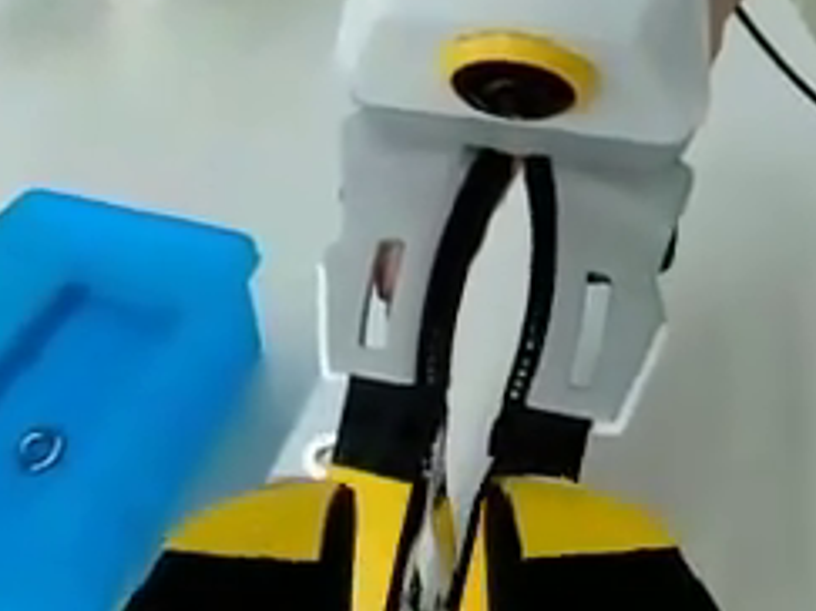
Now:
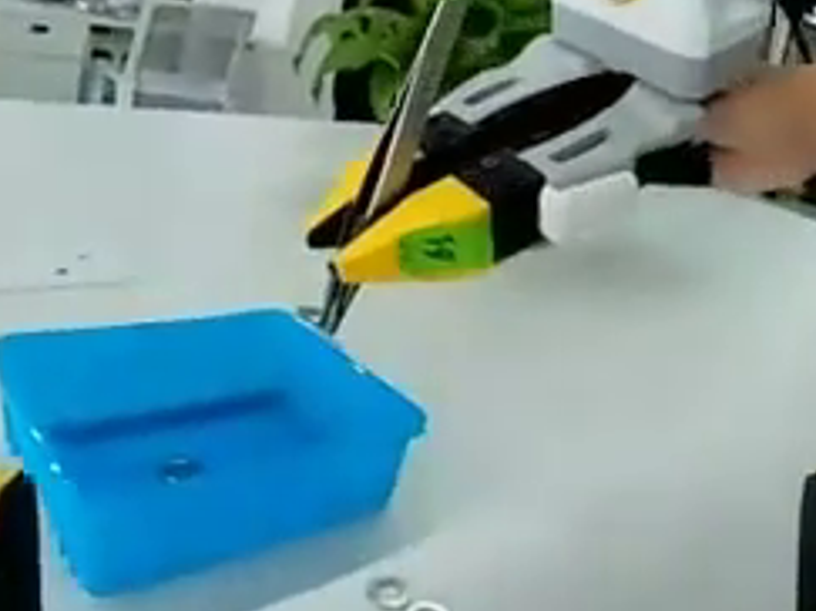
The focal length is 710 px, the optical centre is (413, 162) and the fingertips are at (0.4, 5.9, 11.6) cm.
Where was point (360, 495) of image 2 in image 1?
[234, 357]
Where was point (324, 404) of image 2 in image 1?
[139, 281]
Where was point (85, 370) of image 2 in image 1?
out of view
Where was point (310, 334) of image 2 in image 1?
[71, 199]
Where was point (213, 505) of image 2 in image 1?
[102, 472]
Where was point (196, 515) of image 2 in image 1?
[91, 496]
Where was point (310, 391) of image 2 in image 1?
[113, 272]
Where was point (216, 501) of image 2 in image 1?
[103, 466]
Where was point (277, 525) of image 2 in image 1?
[180, 449]
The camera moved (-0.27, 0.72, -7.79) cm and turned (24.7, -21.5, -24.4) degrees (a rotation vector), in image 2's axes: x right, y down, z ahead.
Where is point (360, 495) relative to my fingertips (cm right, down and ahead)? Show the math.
Match in image 1: (234, 357)
Lens distortion: too large to triangulate
Depth by eye ≈ 29.0 cm
Right of the camera ≈ -2.3 cm
Down from the camera ≈ 14.8 cm
From the fingertips = (right, down, depth) − fingertips = (-2.3, 14.8, 29.0) − (0.4, 5.9, 11.6) = (-2.7, 8.9, 17.4) cm
Would the fingertips close on that exact spot? no
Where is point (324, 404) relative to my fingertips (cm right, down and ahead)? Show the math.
Match in image 1: (139, 281)
Lens distortion: too large to triangulate
Depth by eye ≈ 34.5 cm
Right of the camera ≈ -4.5 cm
Down from the camera ≈ 12.3 cm
From the fingertips = (right, down, depth) − fingertips = (-4.5, 12.3, 34.5) − (0.4, 5.9, 11.6) = (-4.9, 6.4, 22.9) cm
Would the fingertips close on that exact spot? no
